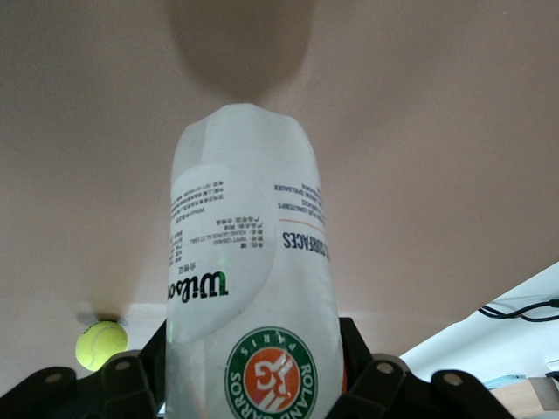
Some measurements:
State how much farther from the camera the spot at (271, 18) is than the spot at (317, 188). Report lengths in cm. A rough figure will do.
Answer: 3 cm
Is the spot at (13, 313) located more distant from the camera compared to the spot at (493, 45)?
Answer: Yep
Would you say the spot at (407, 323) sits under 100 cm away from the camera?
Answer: Yep
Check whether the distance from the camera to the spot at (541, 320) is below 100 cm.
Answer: Yep
